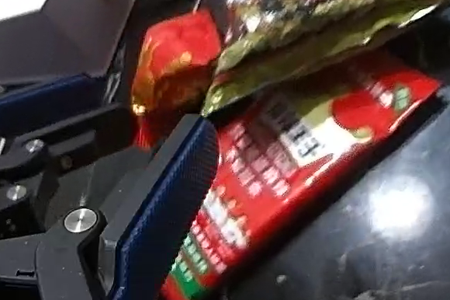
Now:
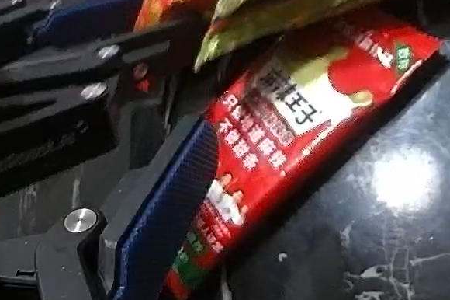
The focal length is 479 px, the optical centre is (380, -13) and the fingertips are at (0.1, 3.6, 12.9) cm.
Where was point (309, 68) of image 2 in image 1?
[314, 104]
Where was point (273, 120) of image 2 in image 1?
[277, 151]
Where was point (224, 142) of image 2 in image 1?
[230, 169]
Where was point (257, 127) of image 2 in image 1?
[262, 157]
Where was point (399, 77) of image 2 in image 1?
[397, 116]
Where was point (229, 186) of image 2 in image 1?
[234, 210]
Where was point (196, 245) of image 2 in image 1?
[200, 265]
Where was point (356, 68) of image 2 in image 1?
[358, 105]
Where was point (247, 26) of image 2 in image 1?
[249, 79]
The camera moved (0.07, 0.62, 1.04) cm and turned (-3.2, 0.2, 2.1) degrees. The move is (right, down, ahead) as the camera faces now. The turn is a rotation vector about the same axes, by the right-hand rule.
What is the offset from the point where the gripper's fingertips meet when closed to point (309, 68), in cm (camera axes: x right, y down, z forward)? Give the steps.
Same point in image 1: (314, 104)
Lens distortion: too large to triangulate
Depth by eye ≈ 17.2 cm
Right of the camera = (x − centre x) × depth ÷ focal length = (309 − 380) × 17.2 ÷ 479 = -2.5 cm
Down from the camera = (y − centre y) × depth ÷ focal length = (68 − (-13)) × 17.2 ÷ 479 = 2.9 cm
Offset = (right, down, depth) − fingertips = (-2.5, 2.9, 17.2) − (0.1, 3.6, 12.9) = (-2.6, -0.7, 4.3) cm
Between the fingers? no
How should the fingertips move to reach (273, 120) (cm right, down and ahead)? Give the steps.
Same point in image 1: (277, 151)
Lens distortion: too large to triangulate
Depth by eye ≈ 16.0 cm
Right of the camera ≈ -3.7 cm
Down from the camera ≈ 4.7 cm
Offset = (right, down, depth) − fingertips = (-3.7, 4.7, 16.0) − (0.1, 3.6, 12.9) = (-3.8, 1.1, 3.1) cm
Between the fingers? no
